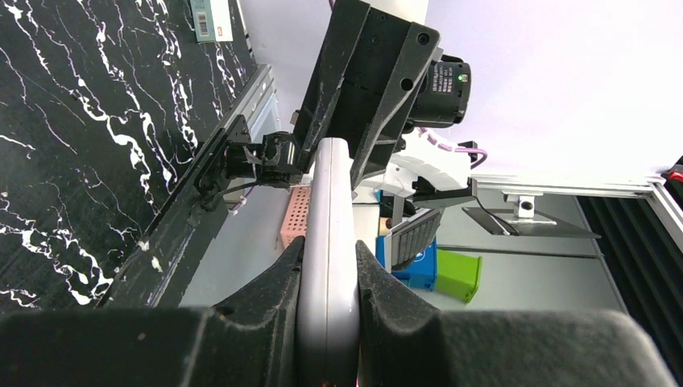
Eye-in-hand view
Operator: Relative to the camera, is the point at (511, 173) nearer than the point at (607, 267)? Reply YES or NO.
Robot: YES.
Operator: Not the pixel distance, the real one: how far is the point at (511, 173) from the point at (579, 262)?
Robot: I get 278.3 centimetres.
Operator: i need the depth for the point at (579, 262)
Robot: 300.8 centimetres or so.
Operator: What's the range from the camera to the point at (547, 60)?
Robot: Maybe 67.2 centimetres.
Operator: From the camera, how far is the point at (323, 224)?
Robot: Depth: 11.5 centimetres.
